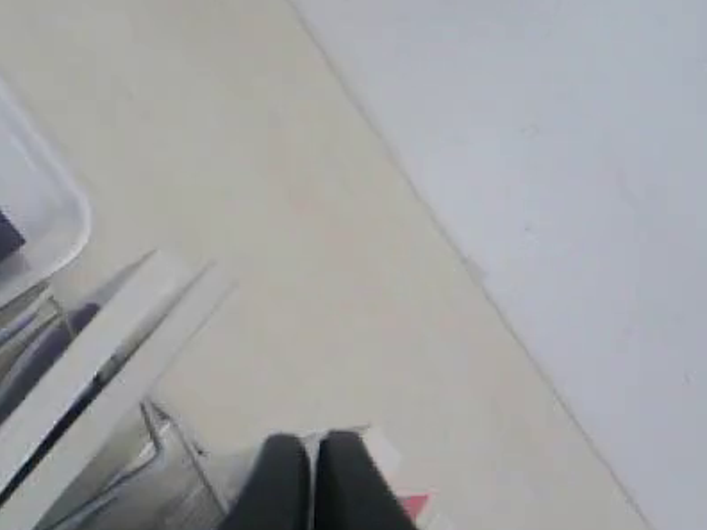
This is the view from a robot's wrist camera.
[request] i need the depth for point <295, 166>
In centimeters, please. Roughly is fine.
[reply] 61 centimeters
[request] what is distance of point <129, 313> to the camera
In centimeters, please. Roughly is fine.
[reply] 27 centimeters
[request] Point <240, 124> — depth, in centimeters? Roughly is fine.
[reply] 60 centimeters
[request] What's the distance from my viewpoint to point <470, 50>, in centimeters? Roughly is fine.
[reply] 59 centimeters
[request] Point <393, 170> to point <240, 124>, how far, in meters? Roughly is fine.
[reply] 0.13 meters
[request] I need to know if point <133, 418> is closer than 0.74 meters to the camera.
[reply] yes
